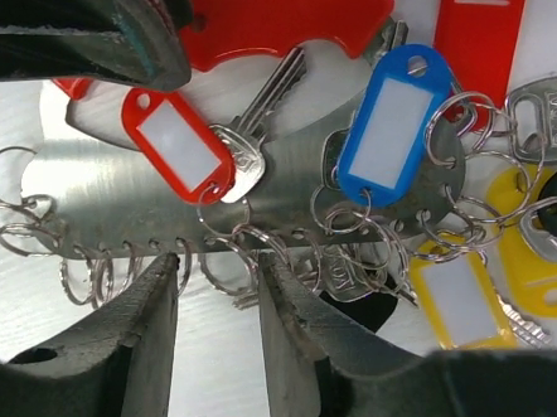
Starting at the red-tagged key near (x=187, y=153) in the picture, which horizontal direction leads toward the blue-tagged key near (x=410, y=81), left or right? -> right
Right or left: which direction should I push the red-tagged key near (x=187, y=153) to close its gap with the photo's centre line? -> right
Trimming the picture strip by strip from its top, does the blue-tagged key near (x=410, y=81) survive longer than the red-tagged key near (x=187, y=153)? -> no
